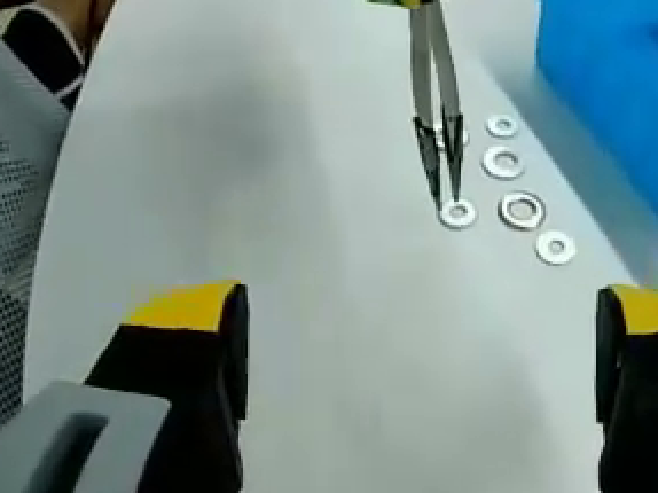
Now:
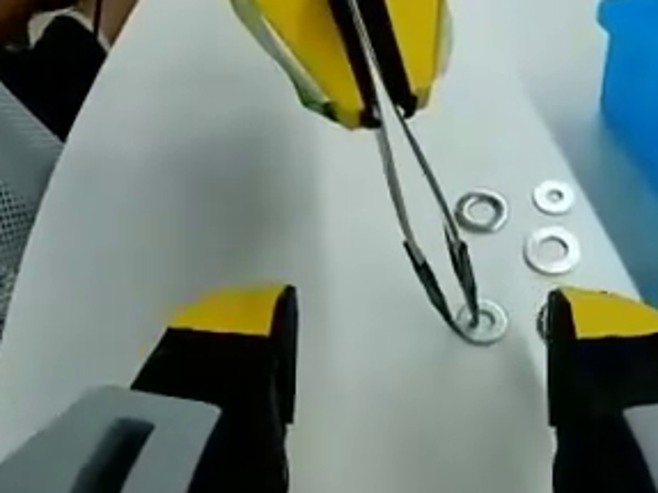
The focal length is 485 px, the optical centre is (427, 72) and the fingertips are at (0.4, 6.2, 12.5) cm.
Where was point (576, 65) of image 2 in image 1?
[514, 26]
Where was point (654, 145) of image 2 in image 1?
[581, 86]
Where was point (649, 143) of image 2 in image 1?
[577, 85]
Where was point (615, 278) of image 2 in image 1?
[557, 184]
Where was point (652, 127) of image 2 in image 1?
[579, 72]
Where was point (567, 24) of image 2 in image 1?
out of view
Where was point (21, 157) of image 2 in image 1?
[33, 125]
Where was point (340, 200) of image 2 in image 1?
[334, 131]
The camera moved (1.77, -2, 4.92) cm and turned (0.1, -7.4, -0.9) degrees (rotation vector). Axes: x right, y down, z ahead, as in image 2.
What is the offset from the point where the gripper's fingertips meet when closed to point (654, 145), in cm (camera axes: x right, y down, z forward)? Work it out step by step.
In image 1: (581, 86)
Lens distortion: too large to triangulate
Depth by eye ≈ 16.5 cm
Right of the camera ≈ 8.4 cm
Down from the camera ≈ 2.7 cm
From the fingertips = (right, down, depth) - fingertips = (8.4, 2.7, 16.5) - (0.4, 6.2, 12.5) = (8.0, -3.5, 4.0) cm
Between the fingers? no
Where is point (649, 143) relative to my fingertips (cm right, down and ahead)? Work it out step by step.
In image 1: (577, 85)
Lens distortion: too large to triangulate
Depth by eye ≈ 16.8 cm
Right of the camera ≈ 8.4 cm
Down from the camera ≈ 2.7 cm
From the fingertips = (right, down, depth) - fingertips = (8.4, 2.7, 16.8) - (0.4, 6.2, 12.5) = (8.0, -3.5, 4.3) cm
Between the fingers? no
